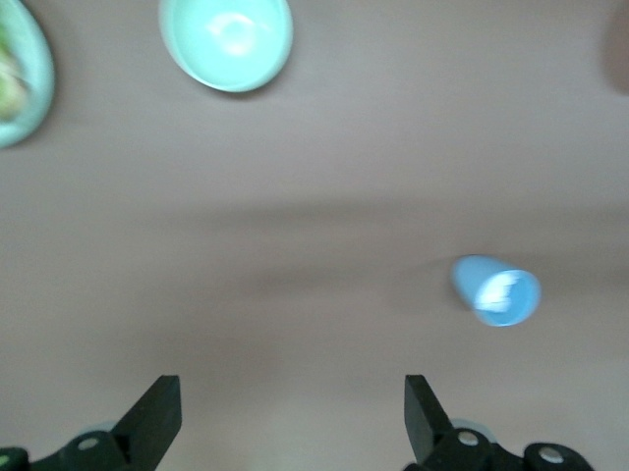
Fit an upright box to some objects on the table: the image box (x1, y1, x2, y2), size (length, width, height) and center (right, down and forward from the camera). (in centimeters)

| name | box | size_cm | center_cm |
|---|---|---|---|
| blue cup | [451, 255, 541, 327] | [8.1, 7.9, 10.4] | [24.2, 6.8, 52.9] |

